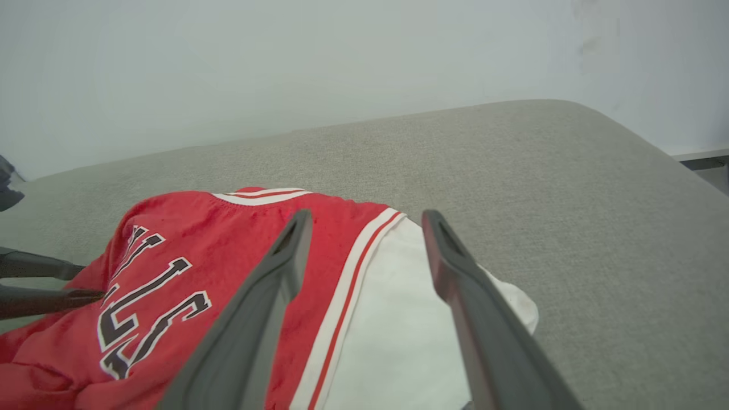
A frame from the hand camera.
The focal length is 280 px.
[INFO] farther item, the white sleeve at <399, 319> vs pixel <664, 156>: pixel <664, 156>
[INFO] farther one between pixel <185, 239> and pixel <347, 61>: pixel <347, 61>
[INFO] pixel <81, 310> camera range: 0.19 meters
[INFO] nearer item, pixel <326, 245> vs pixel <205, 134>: pixel <326, 245>
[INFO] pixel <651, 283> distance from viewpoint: 0.18 meters
